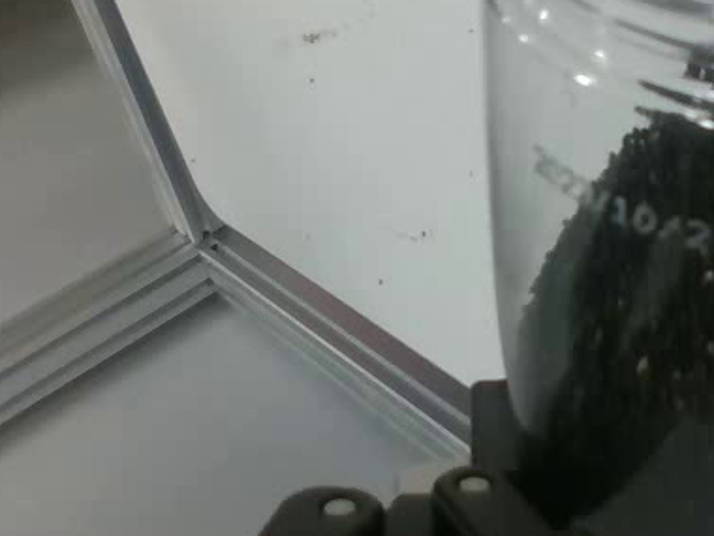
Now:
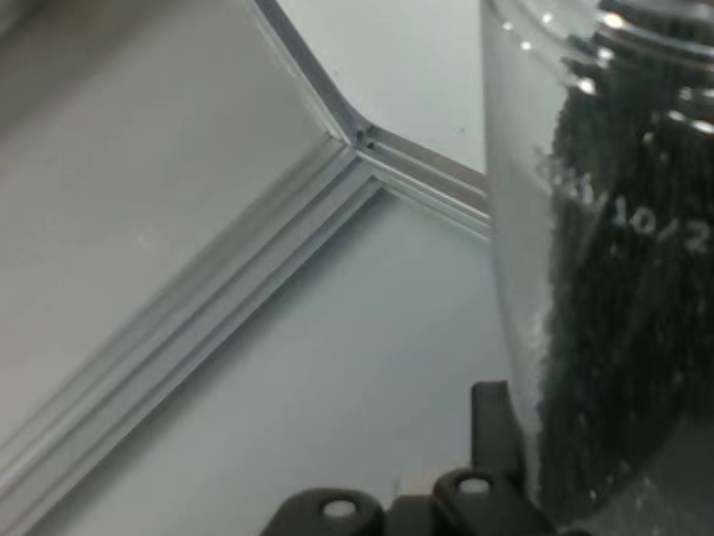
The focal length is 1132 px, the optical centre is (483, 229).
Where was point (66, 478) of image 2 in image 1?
out of view
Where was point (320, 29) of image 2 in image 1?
[187, 112]
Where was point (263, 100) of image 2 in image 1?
[115, 185]
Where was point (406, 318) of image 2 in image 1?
[212, 426]
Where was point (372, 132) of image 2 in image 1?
[220, 233]
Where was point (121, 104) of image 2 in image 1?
out of view
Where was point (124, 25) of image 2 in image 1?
out of view
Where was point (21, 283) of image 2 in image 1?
out of view
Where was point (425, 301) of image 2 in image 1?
[235, 412]
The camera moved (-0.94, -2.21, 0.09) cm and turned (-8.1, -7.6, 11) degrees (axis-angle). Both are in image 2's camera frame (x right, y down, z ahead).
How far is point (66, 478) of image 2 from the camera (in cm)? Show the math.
In image 1: out of view, so can't triangulate
Depth by eye ≈ 100.4 cm
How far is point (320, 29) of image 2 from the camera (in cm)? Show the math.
In image 1: (187, 112)
Lens distortion: small
With the camera's turn undone = (187, 112) rotated by (8.1, 7.6, -11) degrees = (306, -2)
Parallax in y = -2 − 29 = -31 px
Pixels from centre = -2 − 229 = -231 px
Depth = (focal length × move down − pixels from centre × move ahead) ÷ parallax = (1132 × (-2.21) − (-231) × 0.09) ÷ (-31) = (-2501.72 − (-20.79)) ÷ (-31) = -2480.93 ÷ (-31) = 80.0 cm
